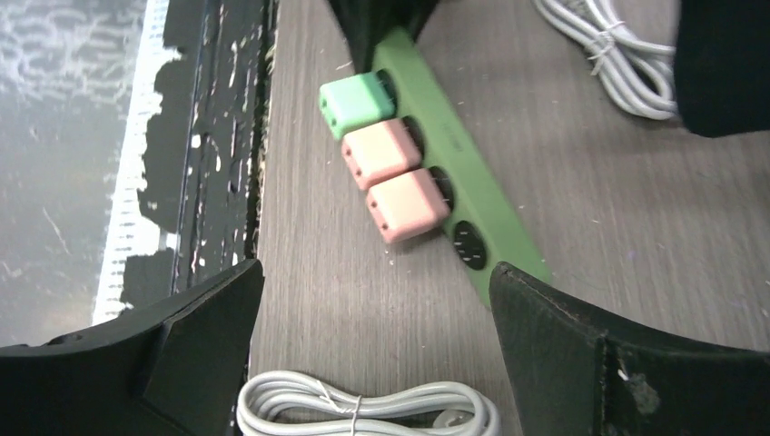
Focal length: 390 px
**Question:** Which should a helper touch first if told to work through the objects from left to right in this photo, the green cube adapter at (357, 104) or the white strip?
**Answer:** the white strip

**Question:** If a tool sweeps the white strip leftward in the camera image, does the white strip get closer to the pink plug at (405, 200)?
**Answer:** no

